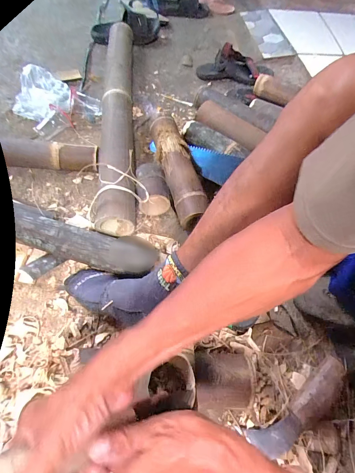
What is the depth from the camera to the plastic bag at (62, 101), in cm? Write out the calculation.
Opposite edges: (20, 73), (99, 118)
Real size across the view ~ 25.9 cm
Size in the image = sqrt((99 - 20)**2 + (118 - 73)**2) = 91 px
Focal length ~ 280 px
Distance = focal length * real size / size in the image = 280 * 25.9 / 91 = 79.7 cm
